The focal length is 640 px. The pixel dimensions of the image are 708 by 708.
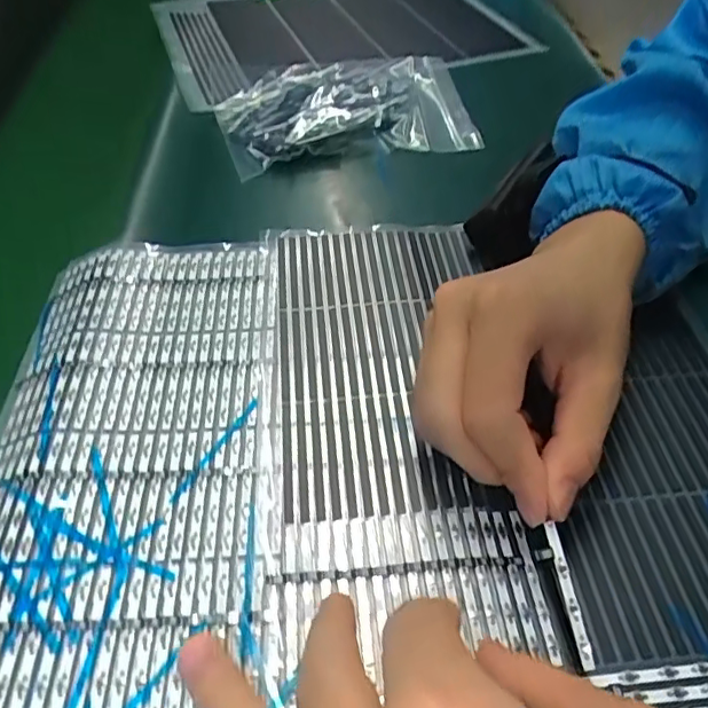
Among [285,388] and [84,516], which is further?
[285,388]

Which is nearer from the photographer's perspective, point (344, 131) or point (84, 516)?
point (84, 516)

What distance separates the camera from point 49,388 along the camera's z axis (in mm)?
304

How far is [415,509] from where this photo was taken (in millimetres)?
264

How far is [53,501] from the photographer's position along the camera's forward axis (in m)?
0.262

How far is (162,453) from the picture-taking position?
0.285 m

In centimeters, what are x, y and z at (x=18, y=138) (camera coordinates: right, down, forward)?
(-46.7, -30.1, 89.5)

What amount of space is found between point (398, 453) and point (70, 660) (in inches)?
5.77

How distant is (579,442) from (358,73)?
38.2cm

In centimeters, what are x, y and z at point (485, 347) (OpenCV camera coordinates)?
(4.8, -0.2, 23.7)

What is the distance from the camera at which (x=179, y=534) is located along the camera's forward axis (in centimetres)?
25.9

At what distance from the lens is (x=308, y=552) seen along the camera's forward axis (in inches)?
9.85

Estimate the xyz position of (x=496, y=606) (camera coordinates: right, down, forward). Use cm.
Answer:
(5.3, 9.3, 23.7)

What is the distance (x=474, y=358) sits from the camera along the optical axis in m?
0.239

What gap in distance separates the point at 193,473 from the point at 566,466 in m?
0.154

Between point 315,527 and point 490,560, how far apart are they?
0.070 metres

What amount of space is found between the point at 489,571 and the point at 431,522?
2.9cm

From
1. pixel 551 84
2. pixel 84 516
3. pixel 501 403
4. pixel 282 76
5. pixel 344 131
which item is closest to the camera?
pixel 501 403

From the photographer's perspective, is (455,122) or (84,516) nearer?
(84,516)

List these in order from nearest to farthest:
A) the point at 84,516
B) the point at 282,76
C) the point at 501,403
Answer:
the point at 501,403
the point at 84,516
the point at 282,76

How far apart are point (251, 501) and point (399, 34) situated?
0.526 metres

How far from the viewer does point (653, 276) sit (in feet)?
1.058

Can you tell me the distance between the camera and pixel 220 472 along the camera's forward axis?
10.91 inches
